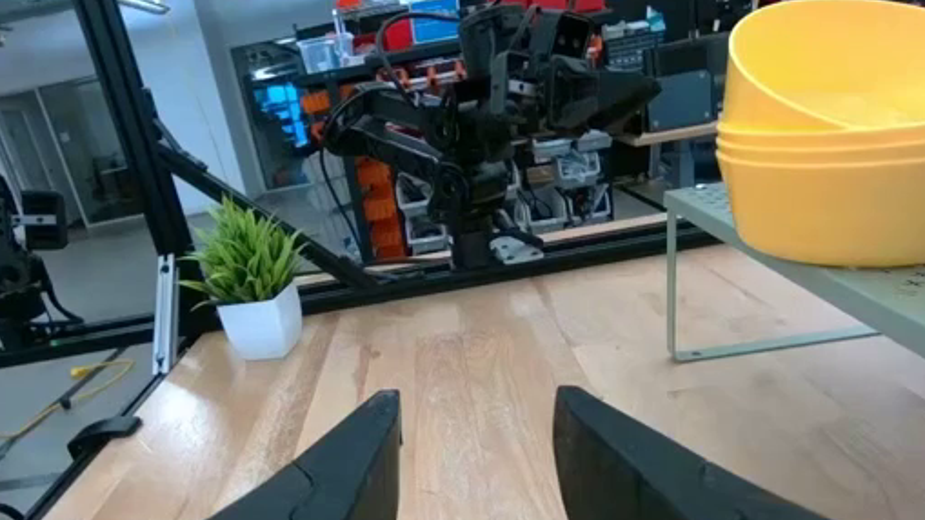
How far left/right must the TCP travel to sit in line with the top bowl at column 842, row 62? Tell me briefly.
Close to 0.192 m to the right.
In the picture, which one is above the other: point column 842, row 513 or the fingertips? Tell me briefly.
In the picture, the fingertips are above point column 842, row 513.
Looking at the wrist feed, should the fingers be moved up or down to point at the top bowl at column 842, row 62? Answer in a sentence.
Camera frame says up.
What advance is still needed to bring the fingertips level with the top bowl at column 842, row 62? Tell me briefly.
The top bowl at column 842, row 62: 0.207 m.
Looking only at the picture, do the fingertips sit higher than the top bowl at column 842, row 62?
No.
